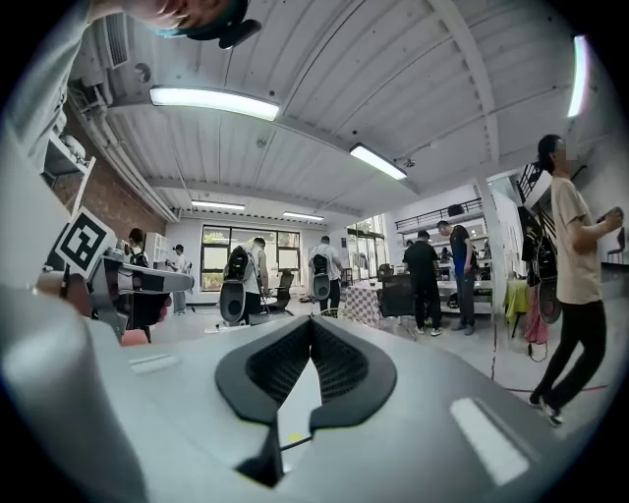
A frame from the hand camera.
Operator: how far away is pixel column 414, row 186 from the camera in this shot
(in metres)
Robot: Maybe 3.012 metres.
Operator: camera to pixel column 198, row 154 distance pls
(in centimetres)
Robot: Close to 184.3 centimetres.
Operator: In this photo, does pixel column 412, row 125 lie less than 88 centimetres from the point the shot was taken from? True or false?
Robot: False.
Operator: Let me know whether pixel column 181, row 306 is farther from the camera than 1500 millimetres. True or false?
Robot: True.
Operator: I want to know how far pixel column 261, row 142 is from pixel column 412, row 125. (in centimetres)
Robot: I'd say 214.0 centimetres.
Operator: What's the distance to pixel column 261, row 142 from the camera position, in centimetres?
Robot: I'd say 186.5 centimetres.
